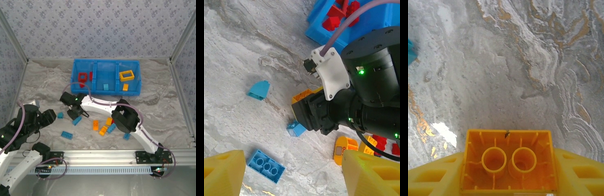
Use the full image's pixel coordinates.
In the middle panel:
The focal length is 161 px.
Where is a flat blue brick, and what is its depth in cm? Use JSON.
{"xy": [265, 165], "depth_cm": 28.3}
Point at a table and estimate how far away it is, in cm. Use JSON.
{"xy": [208, 53], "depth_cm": 29.1}
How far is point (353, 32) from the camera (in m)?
0.448
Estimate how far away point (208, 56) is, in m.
0.290
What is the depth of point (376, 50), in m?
0.132
